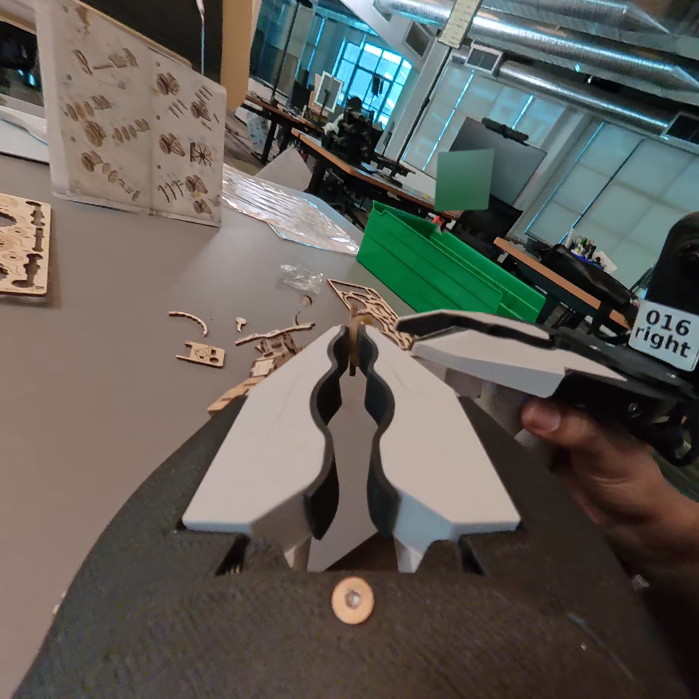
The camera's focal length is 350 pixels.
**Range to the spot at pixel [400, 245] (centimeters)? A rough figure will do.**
approximately 57 cm

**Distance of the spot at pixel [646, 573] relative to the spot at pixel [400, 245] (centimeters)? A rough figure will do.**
approximately 49 cm

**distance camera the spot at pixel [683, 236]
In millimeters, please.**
approximately 180 mm

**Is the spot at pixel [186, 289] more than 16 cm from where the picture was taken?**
yes

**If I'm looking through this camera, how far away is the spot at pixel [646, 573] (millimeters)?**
approximately 198 mm

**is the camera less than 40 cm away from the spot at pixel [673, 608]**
yes

